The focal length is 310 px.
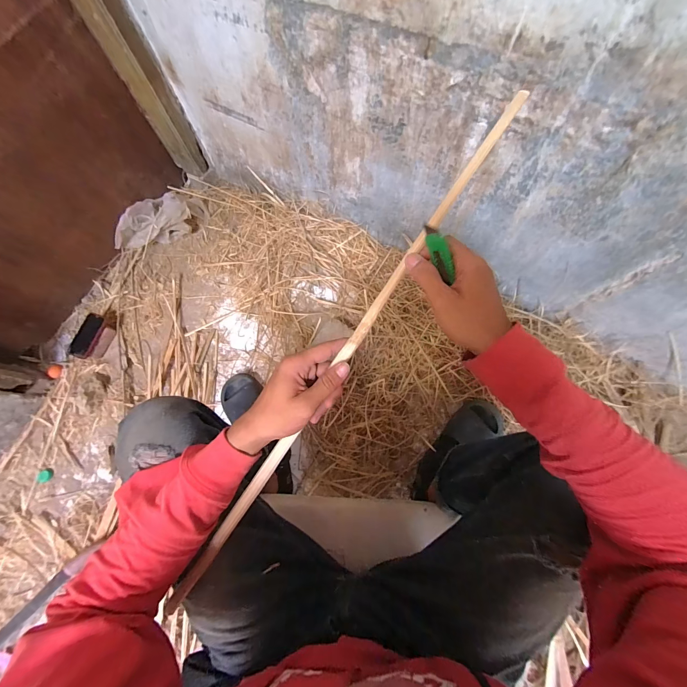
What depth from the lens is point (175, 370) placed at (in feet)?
3.00

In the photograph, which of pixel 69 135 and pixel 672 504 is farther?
pixel 69 135

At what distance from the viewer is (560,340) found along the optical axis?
2.712 feet

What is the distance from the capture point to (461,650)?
38.4 cm

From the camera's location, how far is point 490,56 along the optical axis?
17.94 inches

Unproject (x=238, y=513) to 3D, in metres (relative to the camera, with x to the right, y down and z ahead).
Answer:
(-0.126, 0.205, 0.369)

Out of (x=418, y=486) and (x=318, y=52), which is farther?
(x=418, y=486)

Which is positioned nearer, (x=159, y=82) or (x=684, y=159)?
(x=684, y=159)

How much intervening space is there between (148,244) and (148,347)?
356mm

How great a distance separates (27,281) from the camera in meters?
0.86

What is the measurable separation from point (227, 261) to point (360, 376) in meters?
0.58

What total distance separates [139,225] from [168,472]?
946mm

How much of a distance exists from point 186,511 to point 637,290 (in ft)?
3.02

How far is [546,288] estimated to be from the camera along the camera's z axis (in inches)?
30.85

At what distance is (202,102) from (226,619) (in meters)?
1.14

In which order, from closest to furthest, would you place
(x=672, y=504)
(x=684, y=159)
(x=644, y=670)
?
(x=644, y=670), (x=672, y=504), (x=684, y=159)

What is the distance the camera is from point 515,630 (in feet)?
1.18

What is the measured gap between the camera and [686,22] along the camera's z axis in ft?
1.13

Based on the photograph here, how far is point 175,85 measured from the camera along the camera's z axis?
829mm

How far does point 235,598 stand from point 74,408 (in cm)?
78.7

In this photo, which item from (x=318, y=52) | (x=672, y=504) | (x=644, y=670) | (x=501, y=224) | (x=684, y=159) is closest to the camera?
(x=644, y=670)

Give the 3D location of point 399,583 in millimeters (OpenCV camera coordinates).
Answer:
(82, 349, 446)

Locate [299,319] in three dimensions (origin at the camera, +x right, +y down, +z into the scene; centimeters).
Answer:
(-13.8, -7.4, 95.4)
